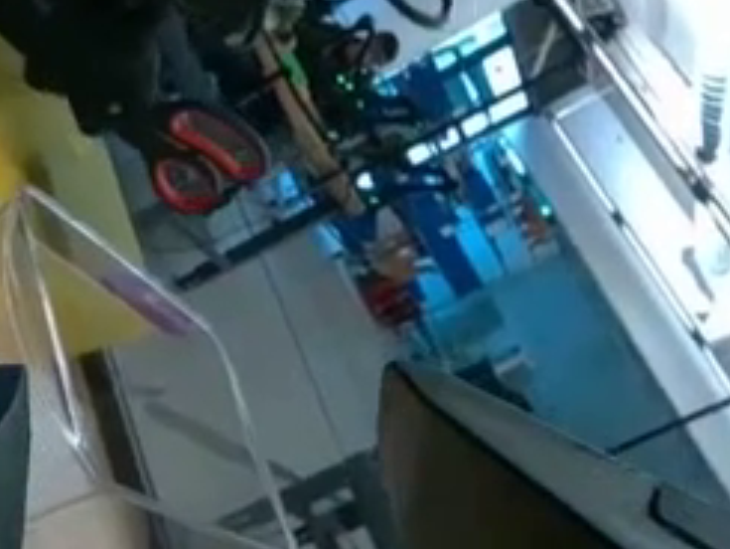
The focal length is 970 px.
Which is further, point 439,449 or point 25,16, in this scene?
point 25,16

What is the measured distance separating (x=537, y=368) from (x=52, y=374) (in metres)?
4.78

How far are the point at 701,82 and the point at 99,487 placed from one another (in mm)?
4891

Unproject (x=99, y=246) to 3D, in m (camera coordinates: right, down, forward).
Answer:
(-0.140, -0.015, 0.498)

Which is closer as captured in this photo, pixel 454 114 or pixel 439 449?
pixel 439 449

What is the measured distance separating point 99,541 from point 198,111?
239mm

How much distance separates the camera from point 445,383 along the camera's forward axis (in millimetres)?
109

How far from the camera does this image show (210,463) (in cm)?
60.2

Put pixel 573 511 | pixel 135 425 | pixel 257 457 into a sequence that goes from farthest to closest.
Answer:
1. pixel 135 425
2. pixel 257 457
3. pixel 573 511

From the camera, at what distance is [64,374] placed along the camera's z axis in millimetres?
376

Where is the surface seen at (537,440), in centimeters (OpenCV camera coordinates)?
(1.5, 1.5, 9.3)

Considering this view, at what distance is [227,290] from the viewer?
4.44m

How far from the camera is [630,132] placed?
5135 mm

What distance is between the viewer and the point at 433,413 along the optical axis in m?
0.11

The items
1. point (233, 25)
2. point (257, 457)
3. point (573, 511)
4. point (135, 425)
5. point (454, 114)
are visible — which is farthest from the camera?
point (454, 114)

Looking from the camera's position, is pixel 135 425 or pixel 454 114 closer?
pixel 135 425

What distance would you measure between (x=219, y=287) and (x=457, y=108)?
56.18 inches

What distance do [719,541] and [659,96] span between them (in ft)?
17.22

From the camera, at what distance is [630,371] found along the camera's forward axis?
5022mm

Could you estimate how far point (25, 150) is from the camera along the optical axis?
0.69m

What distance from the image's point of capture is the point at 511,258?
5102mm

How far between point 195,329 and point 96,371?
0.08m

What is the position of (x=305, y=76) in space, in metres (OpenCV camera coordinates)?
(-0.257, -0.817, 4.032)
